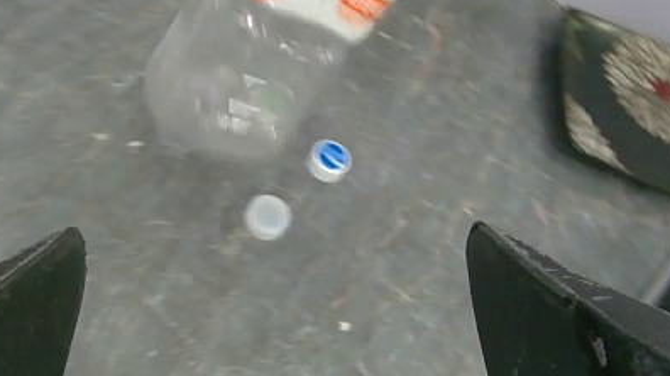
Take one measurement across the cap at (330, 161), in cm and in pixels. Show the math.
True span ≈ 3.4 cm
Edges: (308, 161), (351, 161)
Span in the image = 351 − 308 = 43 px
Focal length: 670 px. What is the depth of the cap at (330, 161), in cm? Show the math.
Depth = focal length × true span / span in the image = 670 × 3.4 / 43 = 53.0 cm
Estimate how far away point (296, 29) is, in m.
0.231
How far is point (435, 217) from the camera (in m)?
0.544
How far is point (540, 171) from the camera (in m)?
0.602
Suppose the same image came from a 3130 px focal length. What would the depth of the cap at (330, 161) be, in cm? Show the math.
Depth = focal length × true span / span in the image = 3130 × 3.4 / 43 = 247.5 cm
